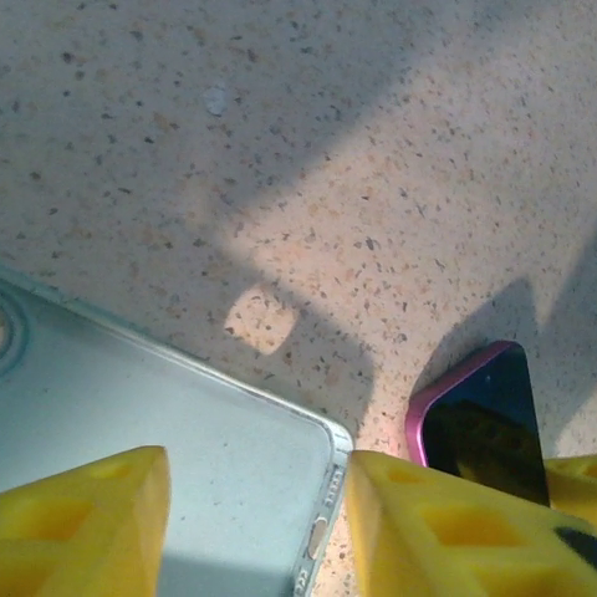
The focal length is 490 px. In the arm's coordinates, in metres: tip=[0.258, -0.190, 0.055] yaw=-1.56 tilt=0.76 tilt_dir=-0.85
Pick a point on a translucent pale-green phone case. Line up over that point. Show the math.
Translucent pale-green phone case: pixel (101, 411)
Where the gripper would land: (163, 425)
Gap right in the image: about -0.016 m
Gap up in the image: about 0.006 m
Image right, in the arm's axes = (cos(yaw), sin(yaw)) = (cos(-1.56), sin(-1.56)) = (0.011, -1.000)
Image up, in the arm's axes = (-sin(yaw), cos(yaw)) = (1.000, 0.011)
Move = gap right * image right + gap up * image up = -0.016 * (0.011, -1.000) + 0.006 * (1.000, 0.011) = (0.006, 0.016) m
Goal = tip + move = (0.258, -0.190) + (0.006, 0.016) = (0.264, -0.174) m
Length of the move = sqrt(0.006^2 + 0.016^2) = 0.017 m
Lined up before the move (within 0.02 m)? 0.017 < 0.02, so yes
